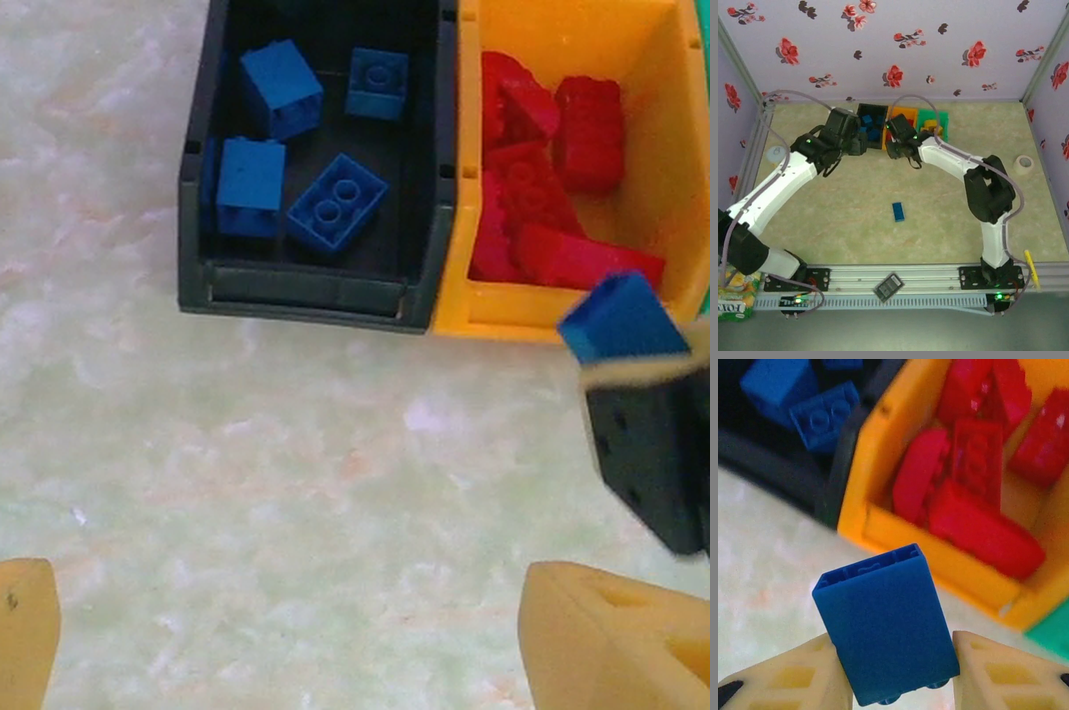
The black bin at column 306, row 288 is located 0.24 meters from the end effector's fingertips.
